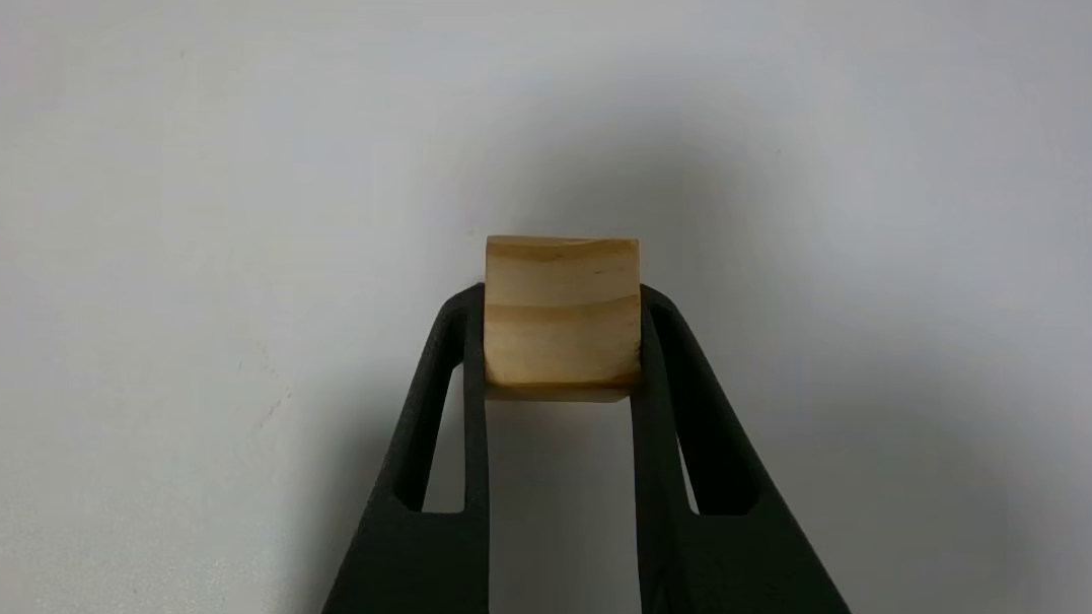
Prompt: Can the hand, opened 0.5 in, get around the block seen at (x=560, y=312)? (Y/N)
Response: N

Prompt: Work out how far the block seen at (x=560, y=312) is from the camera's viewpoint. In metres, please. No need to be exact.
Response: approximately 0.12 m

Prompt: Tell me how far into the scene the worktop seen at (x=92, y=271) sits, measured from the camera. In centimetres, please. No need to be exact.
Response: approximately 15 cm

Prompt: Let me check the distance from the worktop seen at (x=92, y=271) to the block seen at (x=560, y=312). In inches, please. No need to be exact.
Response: approximately 4 in

